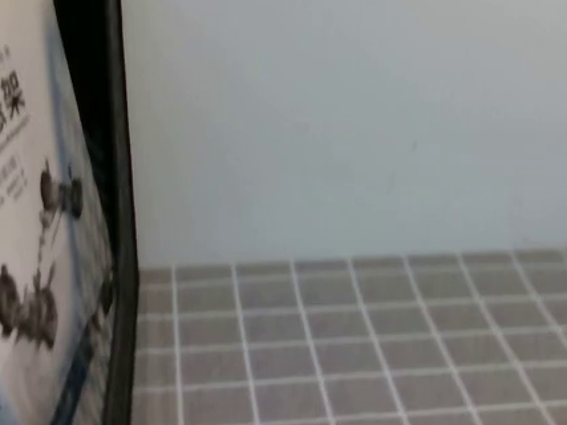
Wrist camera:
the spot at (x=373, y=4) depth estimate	57.4 centimeters
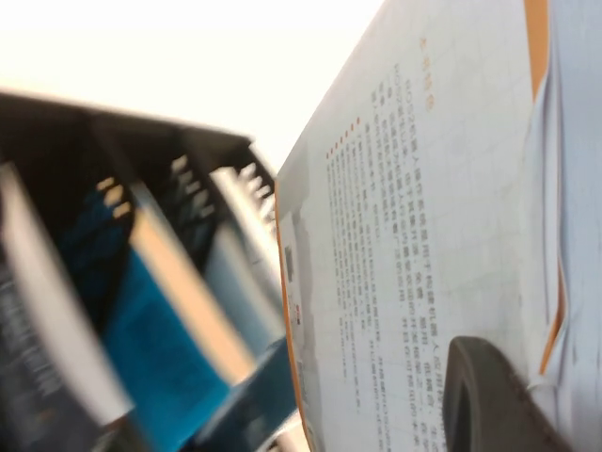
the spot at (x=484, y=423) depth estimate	7.9 centimeters
